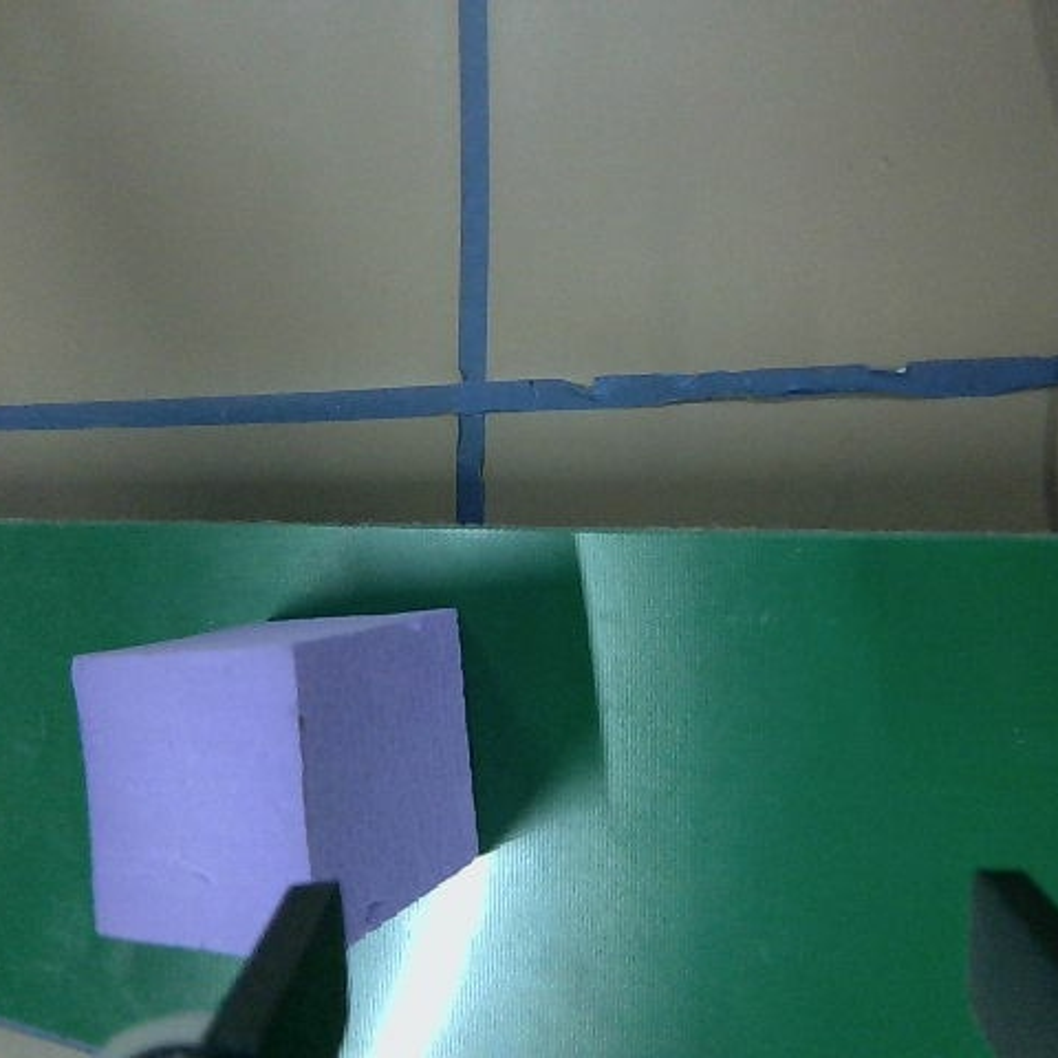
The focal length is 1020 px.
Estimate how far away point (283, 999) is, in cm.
11.6
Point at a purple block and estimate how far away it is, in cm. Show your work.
Position in the image: (265, 759)
Endpoints: (89, 804), (469, 769)
Size in the image = sqrt((469 - 89)**2 + (804 - 769)**2) = 382 px
True size ~ 8.2 cm
Distance from the camera = focal length * true size / size in the image = 1020 * 8.2 / 382 = 21.9 cm
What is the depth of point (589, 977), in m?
0.234
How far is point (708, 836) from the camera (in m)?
0.224
